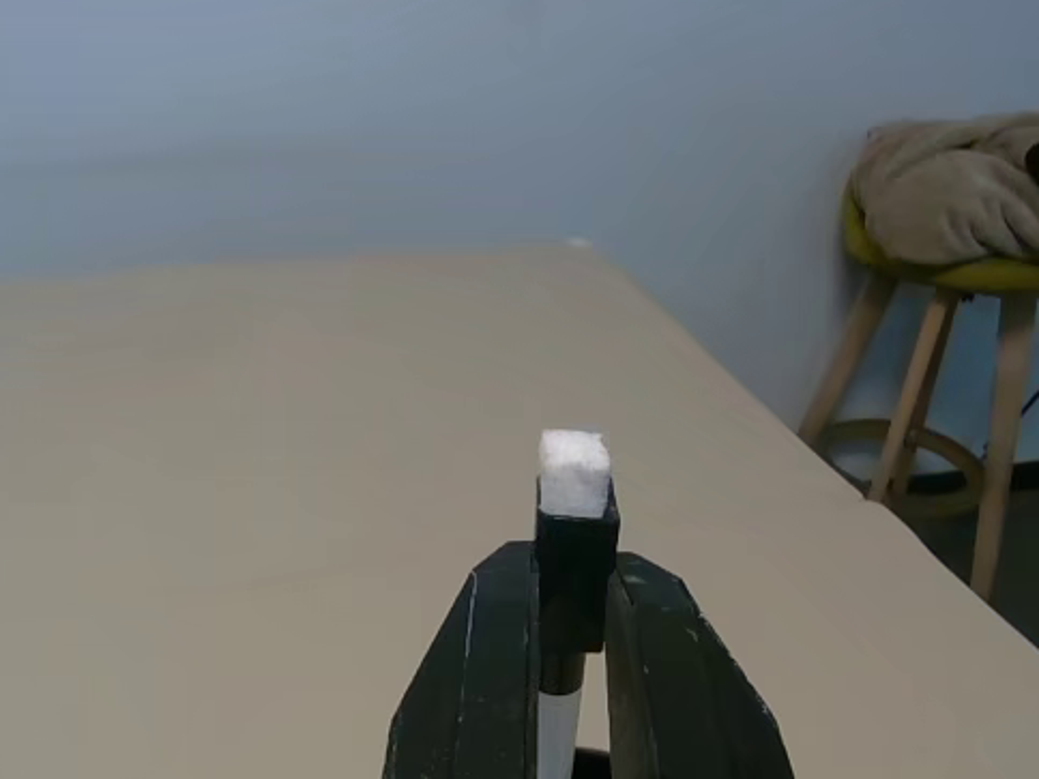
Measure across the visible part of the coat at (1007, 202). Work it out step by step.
True size: about 20.2 cm
Opposite edges: (996, 255), (1027, 115)
Size in the image = sqrt((1027 - 996)^2 + (255 - 115)^2) = 143 px
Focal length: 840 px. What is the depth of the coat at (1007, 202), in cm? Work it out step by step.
Depth = focal length * true size / size in the image = 840 * 20.2 / 143 = 118.7 cm
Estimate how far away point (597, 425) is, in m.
0.592
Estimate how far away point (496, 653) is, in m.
0.097
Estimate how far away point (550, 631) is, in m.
0.132
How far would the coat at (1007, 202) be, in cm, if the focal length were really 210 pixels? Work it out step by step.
Depth = focal length * true size / size in the image = 210 * 20.2 / 143 = 29.7 cm
